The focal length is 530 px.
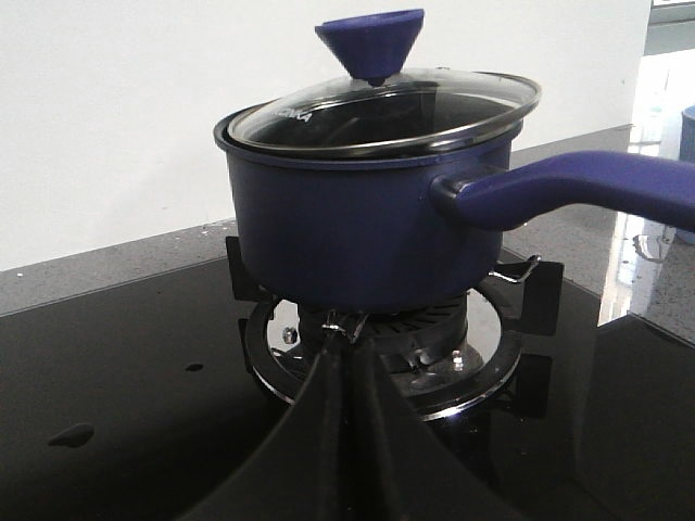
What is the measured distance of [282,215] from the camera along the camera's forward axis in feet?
0.851

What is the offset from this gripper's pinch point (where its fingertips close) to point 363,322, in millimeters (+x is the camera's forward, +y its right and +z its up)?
(168, 8, -12)

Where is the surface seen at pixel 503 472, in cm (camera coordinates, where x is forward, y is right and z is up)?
(25.9, 7.5, -11.2)

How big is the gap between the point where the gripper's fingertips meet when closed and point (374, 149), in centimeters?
13.2

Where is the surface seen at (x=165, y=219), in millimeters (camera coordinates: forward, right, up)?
(535, -182, 19)

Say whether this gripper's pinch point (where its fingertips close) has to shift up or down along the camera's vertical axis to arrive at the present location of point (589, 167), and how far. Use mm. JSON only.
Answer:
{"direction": "up", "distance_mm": 56}

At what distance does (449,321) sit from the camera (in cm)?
31.3

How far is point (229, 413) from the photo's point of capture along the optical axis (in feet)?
0.986

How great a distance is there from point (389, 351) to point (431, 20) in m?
0.401

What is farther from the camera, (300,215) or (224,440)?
(224,440)

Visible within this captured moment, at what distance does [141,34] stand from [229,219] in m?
0.187

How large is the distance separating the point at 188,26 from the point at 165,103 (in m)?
0.070

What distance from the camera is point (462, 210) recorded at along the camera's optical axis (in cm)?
22.8

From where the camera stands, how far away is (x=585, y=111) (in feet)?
2.368

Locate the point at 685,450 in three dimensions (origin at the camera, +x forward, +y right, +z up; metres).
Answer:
(0.265, 0.166, -0.104)

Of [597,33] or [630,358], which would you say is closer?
[630,358]

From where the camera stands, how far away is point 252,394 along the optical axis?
31.3cm

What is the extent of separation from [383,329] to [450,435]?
0.214 ft

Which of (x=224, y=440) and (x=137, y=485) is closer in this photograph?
(x=137, y=485)

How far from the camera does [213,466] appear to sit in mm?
269

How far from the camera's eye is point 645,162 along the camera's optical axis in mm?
163

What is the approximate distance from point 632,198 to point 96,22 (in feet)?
1.439

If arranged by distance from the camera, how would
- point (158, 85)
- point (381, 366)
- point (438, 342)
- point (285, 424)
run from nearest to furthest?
point (285, 424)
point (381, 366)
point (438, 342)
point (158, 85)

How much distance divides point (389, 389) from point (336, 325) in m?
0.185

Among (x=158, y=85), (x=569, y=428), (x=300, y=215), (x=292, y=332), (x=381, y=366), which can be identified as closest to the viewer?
(x=381, y=366)

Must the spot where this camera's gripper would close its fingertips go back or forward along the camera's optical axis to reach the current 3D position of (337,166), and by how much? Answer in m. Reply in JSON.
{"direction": "forward", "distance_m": 0.115}

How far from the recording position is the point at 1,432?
0.966 ft
